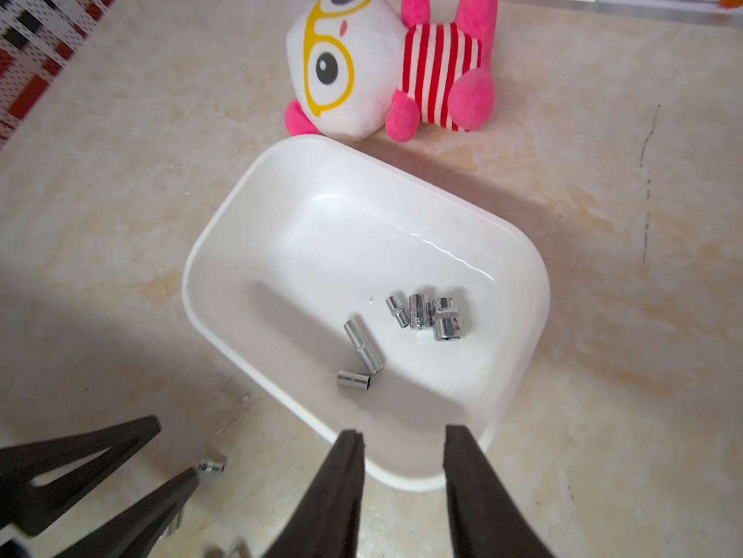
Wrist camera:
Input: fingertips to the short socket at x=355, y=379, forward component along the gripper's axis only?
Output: 0.127 m.
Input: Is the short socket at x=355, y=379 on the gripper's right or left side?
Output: The answer is left.
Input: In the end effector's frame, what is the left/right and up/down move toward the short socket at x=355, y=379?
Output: It's 0.037 m to the left and 0.094 m down.
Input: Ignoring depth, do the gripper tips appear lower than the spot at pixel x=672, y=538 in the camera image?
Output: No.
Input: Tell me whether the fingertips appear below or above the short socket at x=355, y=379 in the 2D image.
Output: The fingertips appear below the short socket at x=355, y=379 in the 2D image.
